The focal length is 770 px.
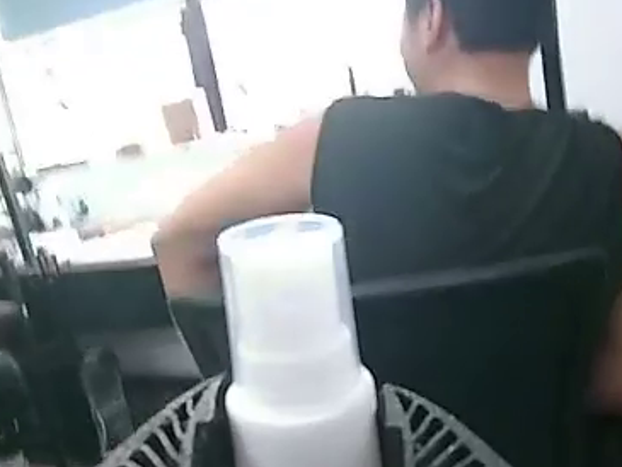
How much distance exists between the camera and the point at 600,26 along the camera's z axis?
153.2 centimetres

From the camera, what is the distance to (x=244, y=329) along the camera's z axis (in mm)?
121

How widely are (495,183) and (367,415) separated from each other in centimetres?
58.2

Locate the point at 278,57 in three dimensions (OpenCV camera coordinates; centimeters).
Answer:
(-8.1, -44.4, 197.8)

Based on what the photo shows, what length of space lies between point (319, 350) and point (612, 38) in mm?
1583

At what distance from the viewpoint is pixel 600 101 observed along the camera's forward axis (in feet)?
5.148

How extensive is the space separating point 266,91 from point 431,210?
1.411 m

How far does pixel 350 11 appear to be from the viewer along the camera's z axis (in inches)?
73.34

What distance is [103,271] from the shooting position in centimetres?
180.7

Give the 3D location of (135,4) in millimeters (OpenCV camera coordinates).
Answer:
(-464, -607, 2112)

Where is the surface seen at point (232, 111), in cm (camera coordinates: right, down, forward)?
(-20.8, -32.4, 208.9)

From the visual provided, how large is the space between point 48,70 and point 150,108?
0.363 metres

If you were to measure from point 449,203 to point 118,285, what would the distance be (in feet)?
4.177

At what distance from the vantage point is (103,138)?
2.319 m

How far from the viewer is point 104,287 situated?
1.820 metres

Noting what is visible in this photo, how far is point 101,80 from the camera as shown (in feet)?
7.414

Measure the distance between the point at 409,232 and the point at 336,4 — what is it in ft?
4.302

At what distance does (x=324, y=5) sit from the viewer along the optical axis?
188.3 centimetres
